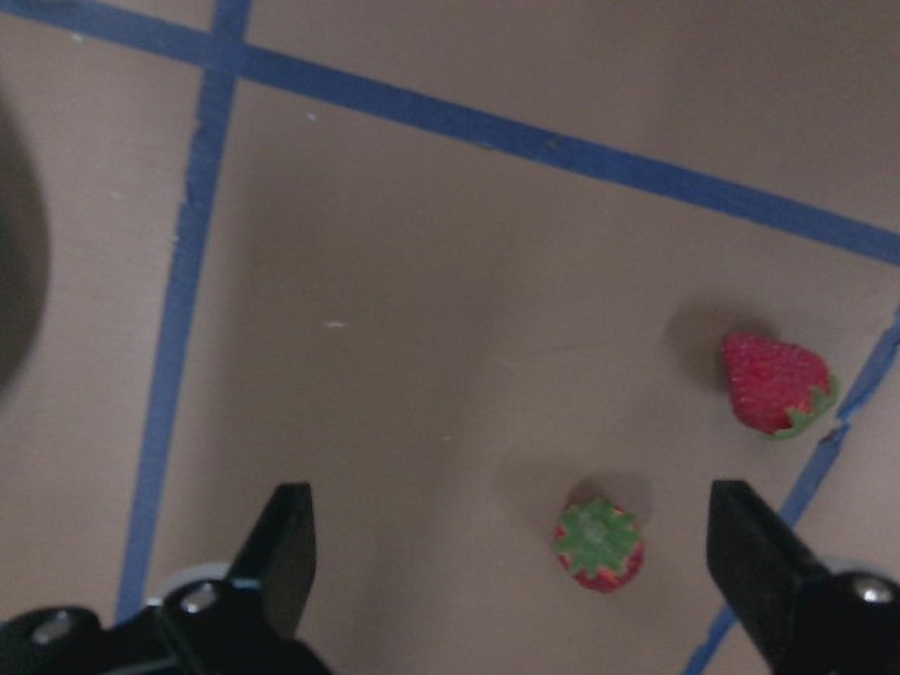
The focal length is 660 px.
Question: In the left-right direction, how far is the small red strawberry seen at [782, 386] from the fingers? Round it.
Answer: Right 0.09 m

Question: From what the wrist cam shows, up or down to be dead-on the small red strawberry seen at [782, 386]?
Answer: Up

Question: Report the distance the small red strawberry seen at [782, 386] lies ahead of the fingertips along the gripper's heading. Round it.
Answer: 0.05 m

